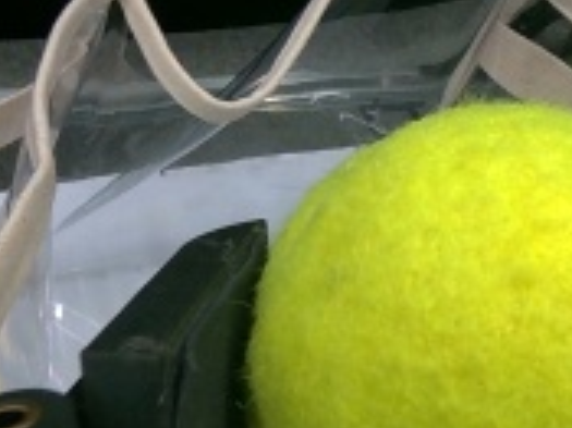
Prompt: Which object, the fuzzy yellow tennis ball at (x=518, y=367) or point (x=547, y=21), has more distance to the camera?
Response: point (x=547, y=21)

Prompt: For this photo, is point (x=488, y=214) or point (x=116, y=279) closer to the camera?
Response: point (x=488, y=214)

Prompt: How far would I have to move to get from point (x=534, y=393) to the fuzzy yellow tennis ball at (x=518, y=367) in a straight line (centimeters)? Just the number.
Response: 0.3

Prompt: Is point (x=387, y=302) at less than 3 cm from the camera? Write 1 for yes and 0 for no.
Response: 0

